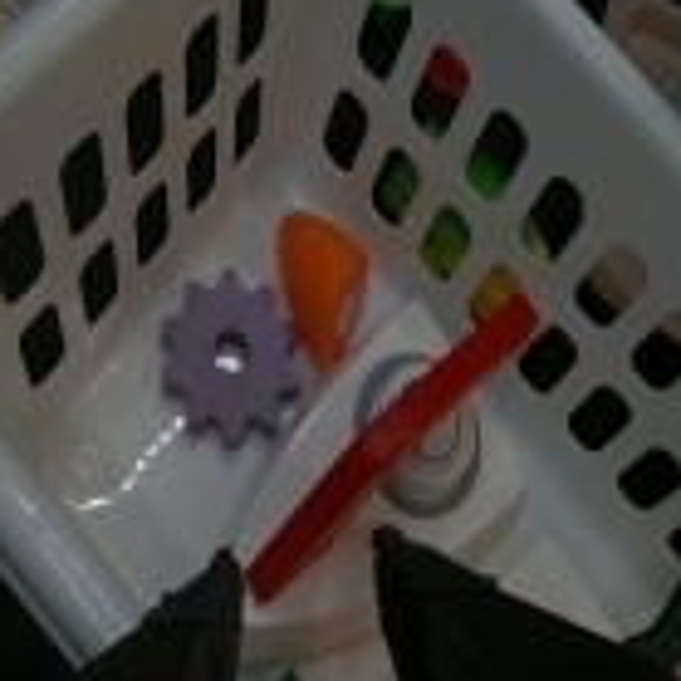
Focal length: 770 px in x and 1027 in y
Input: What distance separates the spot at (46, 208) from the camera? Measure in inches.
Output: roughly 7.9 in
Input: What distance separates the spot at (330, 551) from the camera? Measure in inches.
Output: roughly 9.3 in
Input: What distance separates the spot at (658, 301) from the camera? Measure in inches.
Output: roughly 9.5 in
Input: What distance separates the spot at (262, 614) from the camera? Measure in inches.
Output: roughly 8.8 in
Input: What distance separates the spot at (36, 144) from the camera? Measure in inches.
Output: roughly 7.4 in
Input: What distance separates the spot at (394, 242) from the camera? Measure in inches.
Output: roughly 11.5 in
